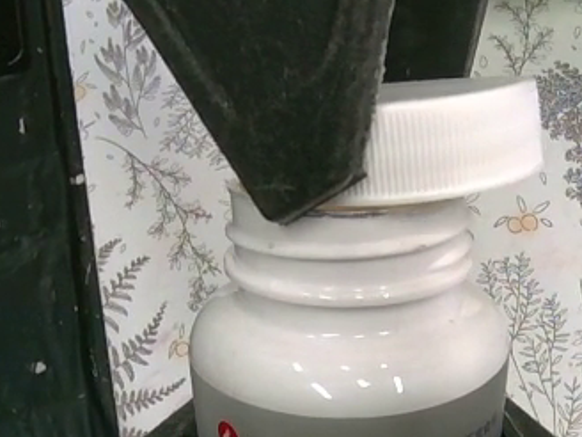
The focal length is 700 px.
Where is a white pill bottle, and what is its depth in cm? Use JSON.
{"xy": [350, 354], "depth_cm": 9.3}
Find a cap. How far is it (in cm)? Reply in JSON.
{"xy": [456, 137], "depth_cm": 8.3}
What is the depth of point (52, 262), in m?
0.380
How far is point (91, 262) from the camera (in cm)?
38.0
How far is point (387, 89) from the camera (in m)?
0.098
